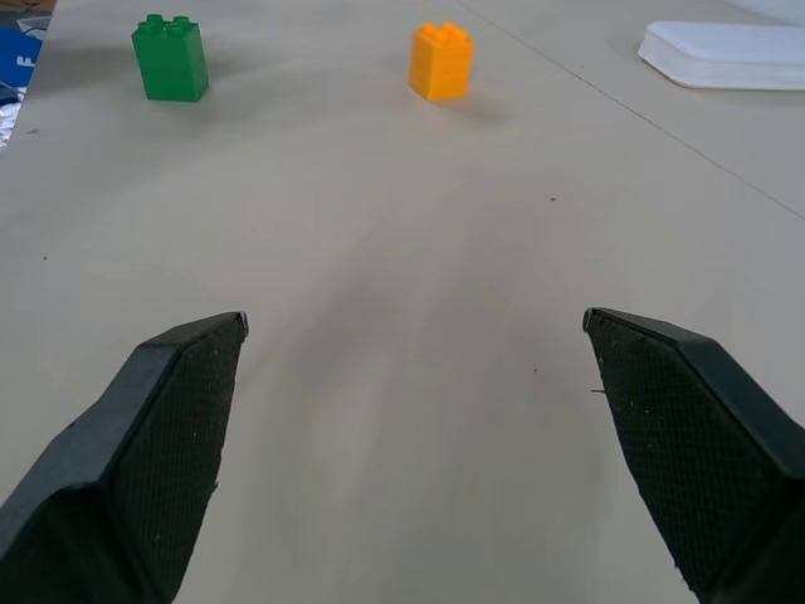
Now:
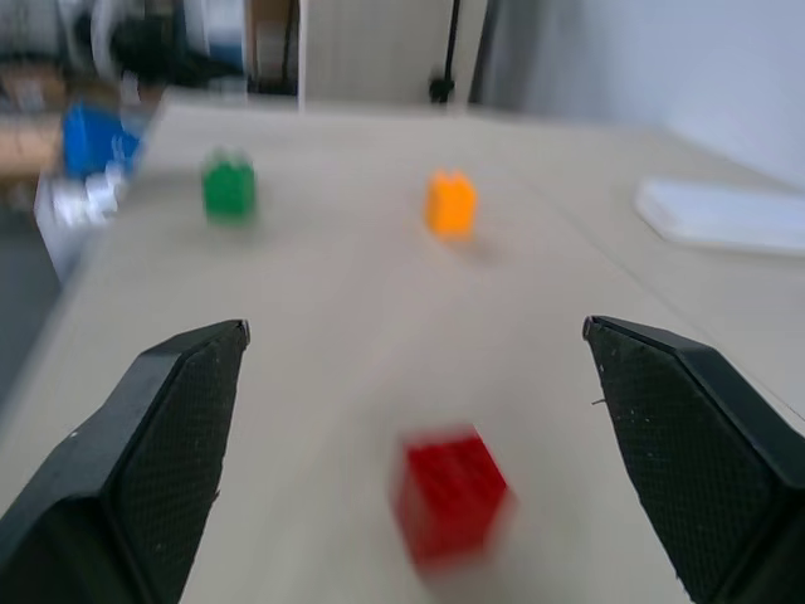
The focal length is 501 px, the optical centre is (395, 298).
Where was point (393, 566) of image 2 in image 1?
[461, 437]
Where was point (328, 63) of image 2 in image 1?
out of view
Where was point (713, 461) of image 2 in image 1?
on the gripper
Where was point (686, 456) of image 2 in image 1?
on the gripper
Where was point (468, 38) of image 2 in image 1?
out of view
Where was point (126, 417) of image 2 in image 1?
on the gripper
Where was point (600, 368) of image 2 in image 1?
on the gripper
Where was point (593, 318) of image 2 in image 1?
on the gripper
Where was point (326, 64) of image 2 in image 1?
out of view
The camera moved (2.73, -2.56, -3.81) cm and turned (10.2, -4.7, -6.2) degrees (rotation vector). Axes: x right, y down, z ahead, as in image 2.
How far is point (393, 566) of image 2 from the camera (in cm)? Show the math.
In image 1: (461, 437)
Lens distortion: small
Corrected for the turn = (461, 437) rotated by (-10.2, 4.7, 6.2) degrees = (488, 551)
Parallax in x = 488 - 393 = 95 px
Pixels from centre = 488 - 395 = 93 px
Depth = (focal length * move right - pixels from centre * move ahead) / parallax = (501 * 2.73 - 93 * (-3.81)) / 95 = (1367.73 - (-354.33)) / 95 = 1722.06 / 95 = 18.1 cm
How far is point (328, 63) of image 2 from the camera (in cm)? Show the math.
In image 1: out of view, so can't triangulate
Depth ~ 101.0 cm
